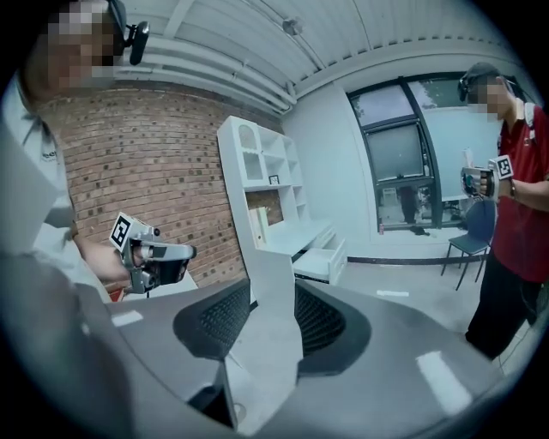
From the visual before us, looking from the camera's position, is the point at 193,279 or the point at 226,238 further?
the point at 226,238

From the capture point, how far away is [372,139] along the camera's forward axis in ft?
4.563

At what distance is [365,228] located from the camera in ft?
5.100

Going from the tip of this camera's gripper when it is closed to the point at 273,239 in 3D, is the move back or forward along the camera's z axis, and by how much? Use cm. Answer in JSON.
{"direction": "forward", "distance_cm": 105.3}

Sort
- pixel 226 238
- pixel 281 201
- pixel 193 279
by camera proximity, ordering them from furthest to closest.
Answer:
pixel 281 201 → pixel 226 238 → pixel 193 279

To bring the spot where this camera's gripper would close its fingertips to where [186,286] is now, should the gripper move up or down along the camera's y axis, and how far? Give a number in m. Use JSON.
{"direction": "down", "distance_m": 0.341}

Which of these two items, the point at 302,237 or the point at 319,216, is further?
the point at 319,216

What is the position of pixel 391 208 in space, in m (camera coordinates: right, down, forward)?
(1.668, -0.151, 1.475)

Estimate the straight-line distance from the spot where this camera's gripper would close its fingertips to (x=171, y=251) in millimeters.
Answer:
192

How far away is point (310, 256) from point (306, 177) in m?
1.332

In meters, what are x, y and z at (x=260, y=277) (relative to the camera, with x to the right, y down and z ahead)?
(-0.130, 0.531, 1.121)

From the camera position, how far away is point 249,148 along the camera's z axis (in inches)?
40.40

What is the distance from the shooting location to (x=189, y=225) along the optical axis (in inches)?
36.93

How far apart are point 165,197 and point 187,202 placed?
7.08 inches

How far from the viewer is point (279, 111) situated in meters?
1.662

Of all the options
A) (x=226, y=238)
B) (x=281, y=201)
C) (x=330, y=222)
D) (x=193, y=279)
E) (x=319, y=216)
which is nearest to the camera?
(x=193, y=279)

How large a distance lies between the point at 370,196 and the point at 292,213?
104.5cm

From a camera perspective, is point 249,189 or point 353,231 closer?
point 249,189

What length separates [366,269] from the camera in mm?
1515

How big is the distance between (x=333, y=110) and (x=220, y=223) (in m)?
2.042

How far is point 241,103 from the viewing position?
4.389 ft

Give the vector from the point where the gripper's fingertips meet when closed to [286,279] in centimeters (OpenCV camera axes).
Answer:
(9.7, 39.1, 78.8)

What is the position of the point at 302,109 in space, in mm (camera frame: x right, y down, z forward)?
(429, -1704, 1625)

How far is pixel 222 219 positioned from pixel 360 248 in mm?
1846

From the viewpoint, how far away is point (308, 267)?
0.826 metres

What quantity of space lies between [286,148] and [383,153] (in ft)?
4.469

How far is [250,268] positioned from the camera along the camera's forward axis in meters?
1.194
